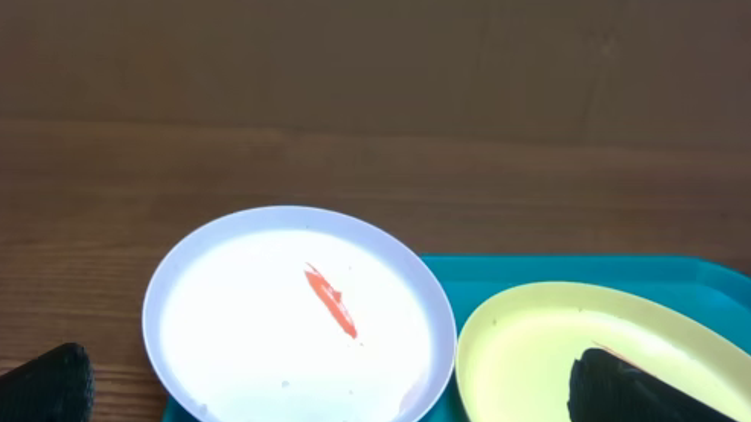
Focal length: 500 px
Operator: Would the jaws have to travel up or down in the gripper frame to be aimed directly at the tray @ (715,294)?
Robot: Down.
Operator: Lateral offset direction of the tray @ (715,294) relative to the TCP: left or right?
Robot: Right.
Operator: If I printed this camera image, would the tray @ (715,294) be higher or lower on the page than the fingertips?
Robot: Higher.
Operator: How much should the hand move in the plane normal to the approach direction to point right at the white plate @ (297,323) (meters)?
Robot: 0.021 meters to the left; 0.135 meters down.
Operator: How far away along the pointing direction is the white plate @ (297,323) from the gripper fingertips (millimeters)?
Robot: 171 millimeters.
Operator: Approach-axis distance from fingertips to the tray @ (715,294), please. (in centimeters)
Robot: 22.6 centimeters.
